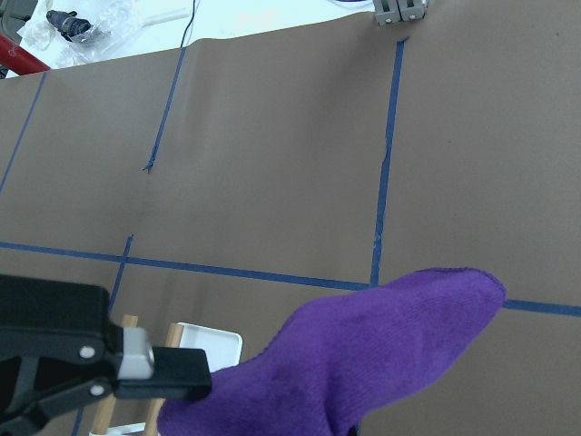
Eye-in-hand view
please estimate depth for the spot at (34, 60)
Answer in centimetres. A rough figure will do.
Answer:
About 108 centimetres
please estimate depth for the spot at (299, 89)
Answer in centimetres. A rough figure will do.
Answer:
About 63 centimetres
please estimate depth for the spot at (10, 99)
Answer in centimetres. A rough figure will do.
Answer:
About 98 centimetres
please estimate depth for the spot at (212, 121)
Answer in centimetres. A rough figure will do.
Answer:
About 69 centimetres
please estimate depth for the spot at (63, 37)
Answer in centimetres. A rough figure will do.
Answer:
About 113 centimetres
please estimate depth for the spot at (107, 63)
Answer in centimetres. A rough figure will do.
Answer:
About 86 centimetres
